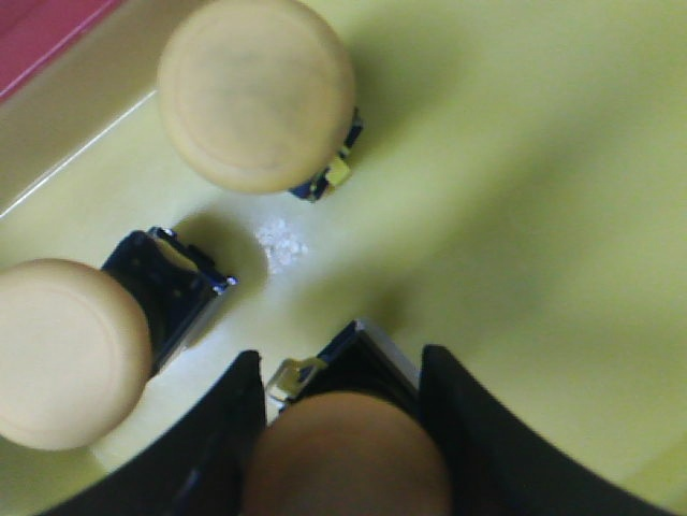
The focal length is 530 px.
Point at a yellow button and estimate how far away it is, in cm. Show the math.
Position in the image: (256, 83)
Edges: (159, 96), (353, 96)
Apparent size = 353 - 159 = 194 px
Actual size ≈ 3.8 cm
Distance from the camera = focal length · actual size / apparent size = 530 · 3.8 / 194 = 10.4 cm
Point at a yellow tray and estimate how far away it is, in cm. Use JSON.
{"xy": [505, 228], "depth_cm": 17.6}
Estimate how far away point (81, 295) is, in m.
0.11
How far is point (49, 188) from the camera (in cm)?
18.0
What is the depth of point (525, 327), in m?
0.18
